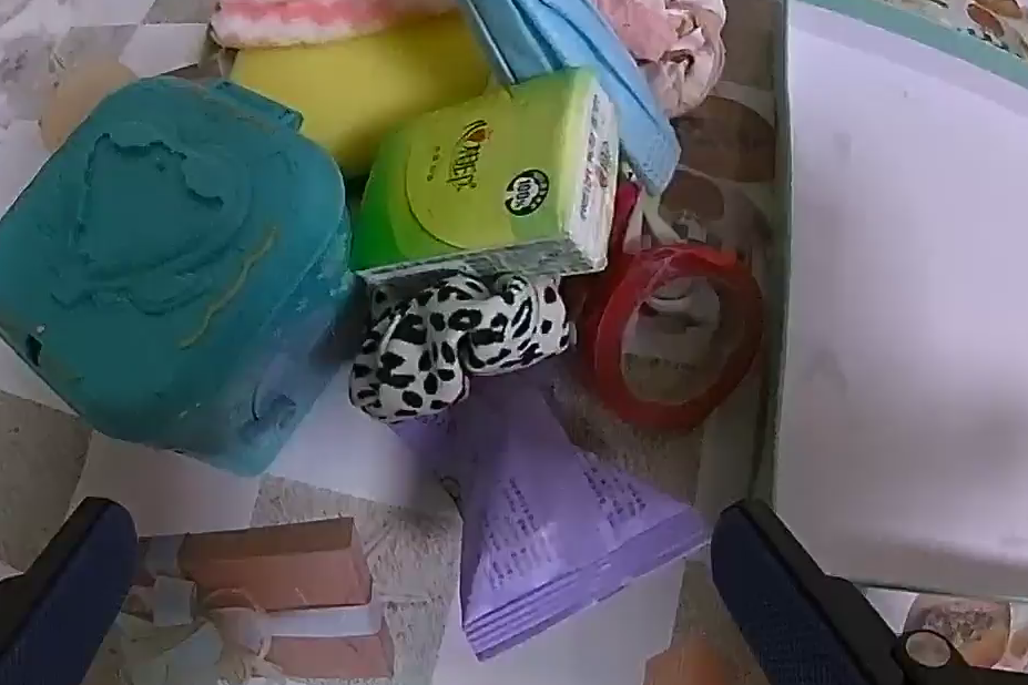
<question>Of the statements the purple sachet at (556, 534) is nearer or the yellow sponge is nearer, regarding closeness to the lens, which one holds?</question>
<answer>The purple sachet is nearer.</answer>
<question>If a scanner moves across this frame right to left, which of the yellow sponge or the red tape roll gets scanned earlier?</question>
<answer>The red tape roll.</answer>
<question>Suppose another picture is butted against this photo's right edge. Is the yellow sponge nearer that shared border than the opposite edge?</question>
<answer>No.</answer>
